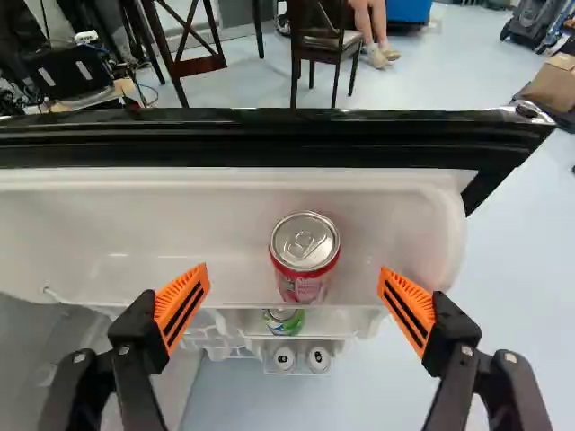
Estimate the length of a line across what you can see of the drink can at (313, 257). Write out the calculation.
Physical span ≈ 4.9 cm
Edge pixels: (270, 257), (338, 257)
Span in the image = 338 - 270 = 68 px
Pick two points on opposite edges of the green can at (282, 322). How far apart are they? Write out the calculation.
Physical span ≈ 5.6 cm
Edge pixels: (265, 322), (302, 322)
Span in the image = 302 - 265 = 37 px
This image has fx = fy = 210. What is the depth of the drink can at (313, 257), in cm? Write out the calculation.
Depth = focal length × physical span / span in the image = 210 × 4.9 / 68 = 15.1 cm
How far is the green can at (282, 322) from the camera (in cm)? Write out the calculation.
Depth = focal length × physical span / span in the image = 210 × 5.6 / 37 = 31.8 cm
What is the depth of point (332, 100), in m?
1.576
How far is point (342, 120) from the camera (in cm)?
12.7
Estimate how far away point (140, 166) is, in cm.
15.1
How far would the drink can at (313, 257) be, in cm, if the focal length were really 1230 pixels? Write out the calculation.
Depth = focal length × physical span / span in the image = 1230 × 4.9 / 68 = 88.6 cm
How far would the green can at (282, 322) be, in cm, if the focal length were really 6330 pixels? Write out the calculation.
Depth = focal length × physical span / span in the image = 6330 × 5.6 / 37 = 958.1 cm
